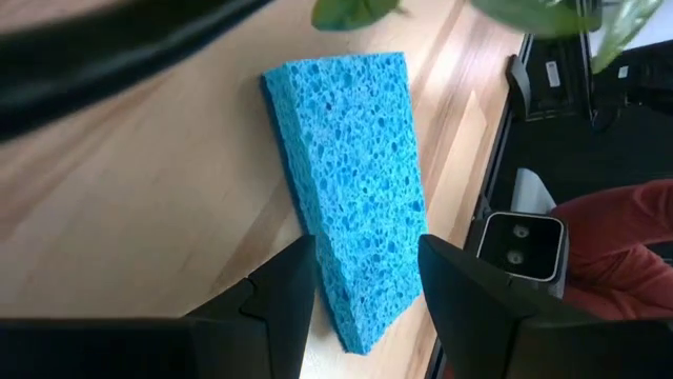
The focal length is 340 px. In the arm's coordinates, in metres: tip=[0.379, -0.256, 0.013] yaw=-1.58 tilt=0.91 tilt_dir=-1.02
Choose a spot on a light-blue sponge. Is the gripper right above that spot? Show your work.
Light-blue sponge: at (352, 179)
Spot straight below the gripper: (346, 250)
Error right in the picture ~ 0.001 m
Error up in the picture ~ 0.024 m
Picture right, in the arm's axes = (cos(yaw), sin(yaw)) = (cos(-1.58), sin(-1.58)) = (-0.009, -1.000)
Picture up, in the arm's axes = (-sin(yaw), cos(yaw)) = (1.000, -0.009)
Move = error right * picture right + error up * picture up = 0.001 * (-0.009, -1.000) + 0.024 * (1.000, -0.009) = (0.024, -0.001) m
New position = tip + move = (0.379, -0.256) + (0.024, -0.001) = (0.403, -0.257) m
Length of the move = sqrt(0.024**2 + (-0.001)**2) = 0.024 m
Lined up (within 0.02 m)? 0.024 >= 0.02, so no
